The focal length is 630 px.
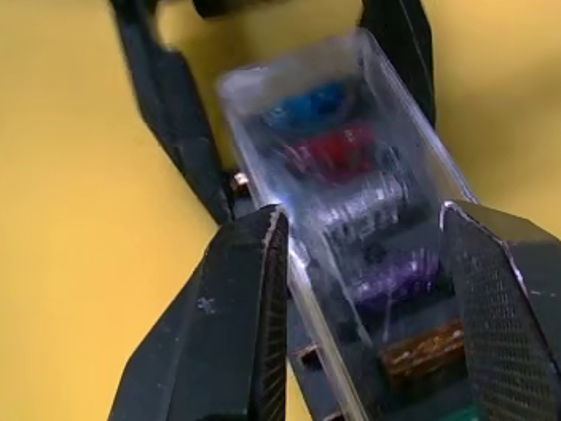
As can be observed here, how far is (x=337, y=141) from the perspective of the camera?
0.495ft

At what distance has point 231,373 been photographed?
63 mm

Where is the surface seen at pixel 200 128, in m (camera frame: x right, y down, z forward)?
(-0.020, -0.020, 0.156)

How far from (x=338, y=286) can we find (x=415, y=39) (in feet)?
0.227

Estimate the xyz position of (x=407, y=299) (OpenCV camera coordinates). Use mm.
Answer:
(28, 19, 137)

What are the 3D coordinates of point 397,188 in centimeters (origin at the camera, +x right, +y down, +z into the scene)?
(2.7, -0.5, 14.6)

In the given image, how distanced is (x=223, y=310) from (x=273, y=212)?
0.93 inches

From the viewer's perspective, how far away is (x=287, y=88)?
154 millimetres

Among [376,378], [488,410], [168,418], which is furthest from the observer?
[376,378]

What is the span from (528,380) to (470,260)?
0.024 meters

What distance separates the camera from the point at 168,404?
0.203 feet

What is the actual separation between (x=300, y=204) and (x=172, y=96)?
43 millimetres

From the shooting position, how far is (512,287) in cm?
7.0

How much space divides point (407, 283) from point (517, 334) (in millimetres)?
68

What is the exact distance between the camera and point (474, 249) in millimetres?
87

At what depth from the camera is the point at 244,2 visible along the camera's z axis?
18.5 centimetres

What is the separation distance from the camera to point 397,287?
0.138 m

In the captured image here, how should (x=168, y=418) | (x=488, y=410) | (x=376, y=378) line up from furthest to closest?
(x=376, y=378) → (x=488, y=410) → (x=168, y=418)

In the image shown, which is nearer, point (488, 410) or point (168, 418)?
point (168, 418)

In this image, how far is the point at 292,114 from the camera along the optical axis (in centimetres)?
15.4

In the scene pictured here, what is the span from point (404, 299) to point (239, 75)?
65 mm

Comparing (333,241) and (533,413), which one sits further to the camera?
(333,241)
